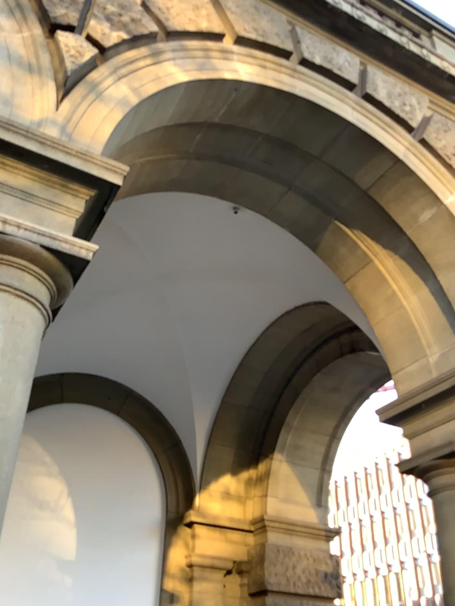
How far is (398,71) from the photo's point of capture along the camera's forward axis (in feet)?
13.9

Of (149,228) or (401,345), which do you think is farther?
(149,228)

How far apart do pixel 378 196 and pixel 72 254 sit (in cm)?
253

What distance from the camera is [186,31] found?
3.28m

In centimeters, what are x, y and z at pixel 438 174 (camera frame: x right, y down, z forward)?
(138, -84, 393)

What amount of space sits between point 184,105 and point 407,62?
1.88 meters

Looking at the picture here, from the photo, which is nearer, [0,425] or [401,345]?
[0,425]

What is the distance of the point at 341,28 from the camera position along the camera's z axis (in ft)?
13.2

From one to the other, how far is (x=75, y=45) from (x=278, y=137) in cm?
157

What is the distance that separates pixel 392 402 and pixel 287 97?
217 cm

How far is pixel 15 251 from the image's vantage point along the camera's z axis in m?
2.09

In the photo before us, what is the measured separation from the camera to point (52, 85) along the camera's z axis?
255 cm

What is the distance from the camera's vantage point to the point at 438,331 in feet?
13.3

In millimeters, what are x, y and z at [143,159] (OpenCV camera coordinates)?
(-494, -847, 3572)

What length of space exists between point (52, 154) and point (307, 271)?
2.94 metres

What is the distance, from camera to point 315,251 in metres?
4.65

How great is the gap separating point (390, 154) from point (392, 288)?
975 mm

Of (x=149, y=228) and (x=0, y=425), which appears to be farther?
(x=149, y=228)

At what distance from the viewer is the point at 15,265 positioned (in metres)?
2.08

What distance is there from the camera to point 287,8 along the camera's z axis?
12.9 ft

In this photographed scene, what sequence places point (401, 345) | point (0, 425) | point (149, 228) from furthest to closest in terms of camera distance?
point (149, 228), point (401, 345), point (0, 425)

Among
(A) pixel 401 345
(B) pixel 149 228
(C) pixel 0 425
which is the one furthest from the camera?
(B) pixel 149 228

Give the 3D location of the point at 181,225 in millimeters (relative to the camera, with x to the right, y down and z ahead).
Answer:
(-367, -613, 4791)
